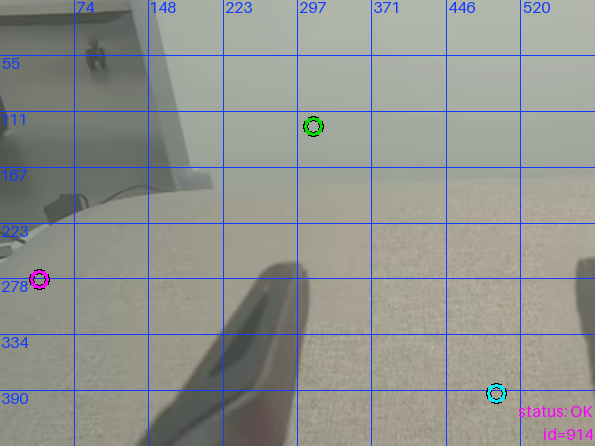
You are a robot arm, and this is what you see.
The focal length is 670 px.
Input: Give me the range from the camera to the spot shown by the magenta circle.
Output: Approximately 50.1 centimetres.
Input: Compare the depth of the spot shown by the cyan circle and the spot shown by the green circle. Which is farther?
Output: The spot shown by the green circle.
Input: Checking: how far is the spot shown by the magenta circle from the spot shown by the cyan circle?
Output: Approximately 33.0 centimetres.
